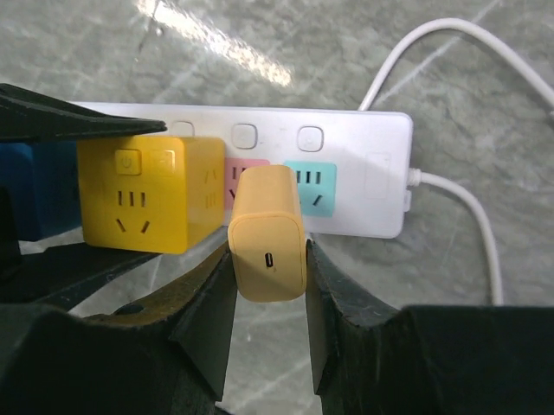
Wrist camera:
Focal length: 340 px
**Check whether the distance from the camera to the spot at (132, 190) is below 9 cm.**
No.

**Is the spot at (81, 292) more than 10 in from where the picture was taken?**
No.

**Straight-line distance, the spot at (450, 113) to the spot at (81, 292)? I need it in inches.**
9.7 in.

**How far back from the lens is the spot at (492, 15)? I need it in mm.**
221 mm.

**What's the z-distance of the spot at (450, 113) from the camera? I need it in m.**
0.234 m.

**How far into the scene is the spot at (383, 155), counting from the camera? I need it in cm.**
20.3 cm.

